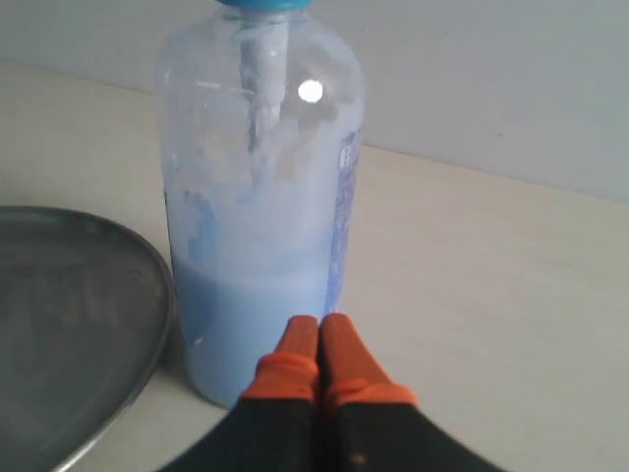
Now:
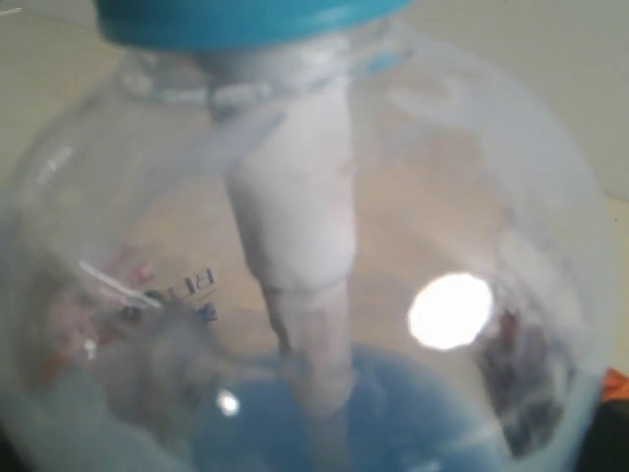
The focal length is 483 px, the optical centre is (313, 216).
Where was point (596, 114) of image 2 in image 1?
[426, 101]
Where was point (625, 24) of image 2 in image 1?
[434, 38]
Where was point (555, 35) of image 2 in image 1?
[394, 48]
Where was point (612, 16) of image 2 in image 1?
[426, 33]
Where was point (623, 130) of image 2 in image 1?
[444, 111]
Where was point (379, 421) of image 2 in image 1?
on the gripper
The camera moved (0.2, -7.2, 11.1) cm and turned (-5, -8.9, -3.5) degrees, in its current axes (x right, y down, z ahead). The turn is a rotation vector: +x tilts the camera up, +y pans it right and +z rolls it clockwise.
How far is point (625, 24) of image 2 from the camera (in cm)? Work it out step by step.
Same point in image 1: (434, 38)
Lens distortion: small
Corrected for the turn = (434, 38) rotated by (5, 8.9, 3.5) degrees = (537, -12)
Shift in x = 537 − 625 = -88 px
Pixels from centre = 537 − 313 = 224 px
Depth = (focal length × move right − pixels from centre × move ahead) / shift = (483 × 0.2 − 224 × 11.1) / (-88) = (96.6 − 2486.4) / (-88) = -2389.8 / (-88) = 27.2 cm
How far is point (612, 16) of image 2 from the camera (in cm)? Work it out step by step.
Same point in image 1: (426, 33)
Lens distortion: small
Corrected for the turn = (426, 33) rotated by (5, 8.9, 3.5) degrees = (529, -18)
Shift in x = 529 − 612 = -83 px
Pixels from centre = 529 − 313 = 216 px
Depth = (focal length × move right − pixels from centre × move ahead) / shift = (483 × 0.2 − 216 × 11.1) / (-83) = (96.6 − 2397.6) / (-83) = -2301 / (-83) = 27.7 cm
